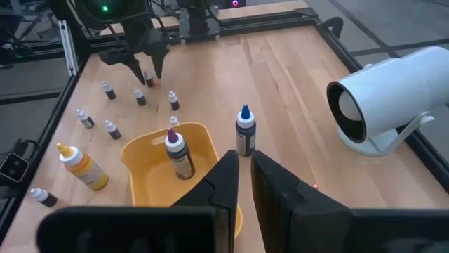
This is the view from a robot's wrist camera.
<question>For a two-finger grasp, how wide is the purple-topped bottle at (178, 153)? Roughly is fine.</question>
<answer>I'd say 3cm.</answer>
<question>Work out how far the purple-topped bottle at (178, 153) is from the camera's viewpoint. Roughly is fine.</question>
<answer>Roughly 35cm.</answer>
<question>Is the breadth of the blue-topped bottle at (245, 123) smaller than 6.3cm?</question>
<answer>Yes.</answer>
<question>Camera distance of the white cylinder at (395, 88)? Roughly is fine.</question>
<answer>That's 31cm.</answer>
